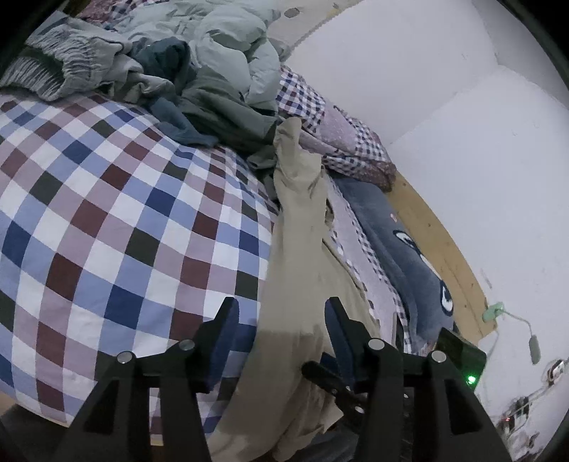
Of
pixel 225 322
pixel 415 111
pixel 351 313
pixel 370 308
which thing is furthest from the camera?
pixel 415 111

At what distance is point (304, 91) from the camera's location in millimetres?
789

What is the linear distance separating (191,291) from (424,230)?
4.089 ft

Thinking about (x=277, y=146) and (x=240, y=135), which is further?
(x=277, y=146)

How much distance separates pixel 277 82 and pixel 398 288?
809mm

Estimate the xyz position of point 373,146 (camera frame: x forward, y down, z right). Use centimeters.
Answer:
(103.8, -54.7, 51.5)

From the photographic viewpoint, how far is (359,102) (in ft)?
3.939

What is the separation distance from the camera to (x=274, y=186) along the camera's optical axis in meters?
0.379

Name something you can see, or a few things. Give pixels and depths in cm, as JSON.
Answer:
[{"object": "wooden headboard", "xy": [438, 241], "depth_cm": 95.3}, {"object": "beige garment", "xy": [299, 269], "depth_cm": 23.0}]

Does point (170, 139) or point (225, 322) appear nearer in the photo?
point (225, 322)

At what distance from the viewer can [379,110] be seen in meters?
1.253

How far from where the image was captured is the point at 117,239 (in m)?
0.128

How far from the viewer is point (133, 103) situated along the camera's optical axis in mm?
213

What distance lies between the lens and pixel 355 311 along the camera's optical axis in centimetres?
33.3

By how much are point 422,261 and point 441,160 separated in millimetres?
902

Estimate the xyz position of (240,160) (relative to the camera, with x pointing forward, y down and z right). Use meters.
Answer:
(0.369, -0.155, -0.071)

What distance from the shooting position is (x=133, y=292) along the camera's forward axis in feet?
0.408

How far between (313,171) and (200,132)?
0.699 ft
